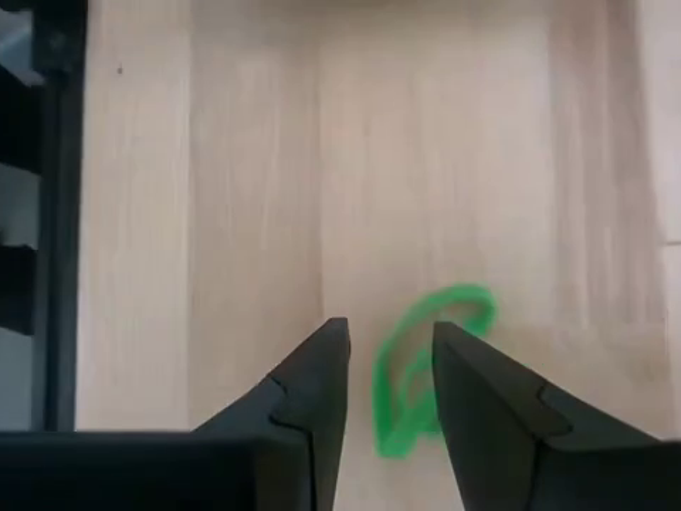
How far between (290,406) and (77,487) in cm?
3.2

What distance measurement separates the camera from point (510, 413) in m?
0.065

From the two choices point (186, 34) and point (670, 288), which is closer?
point (670, 288)

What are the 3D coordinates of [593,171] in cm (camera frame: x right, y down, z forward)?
(7.0, -2.3, 12.5)

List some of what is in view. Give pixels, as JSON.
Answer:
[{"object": "green band", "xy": [423, 355]}]

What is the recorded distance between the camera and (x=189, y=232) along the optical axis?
0.510 ft

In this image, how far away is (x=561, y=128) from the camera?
0.128 metres

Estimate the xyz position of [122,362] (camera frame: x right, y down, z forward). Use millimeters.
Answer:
(-74, 36, 157)

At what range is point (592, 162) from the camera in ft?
0.412

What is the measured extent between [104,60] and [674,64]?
0.610ft

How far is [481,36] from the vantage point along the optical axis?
137mm

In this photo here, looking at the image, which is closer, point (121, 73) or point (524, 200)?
point (524, 200)

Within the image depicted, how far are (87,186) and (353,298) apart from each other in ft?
0.351

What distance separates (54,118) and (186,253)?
7.7 centimetres

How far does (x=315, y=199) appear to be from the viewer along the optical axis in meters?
0.145

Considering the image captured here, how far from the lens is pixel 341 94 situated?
14.6cm

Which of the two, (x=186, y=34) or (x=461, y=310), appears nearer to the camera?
(x=461, y=310)

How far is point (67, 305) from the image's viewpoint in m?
0.165
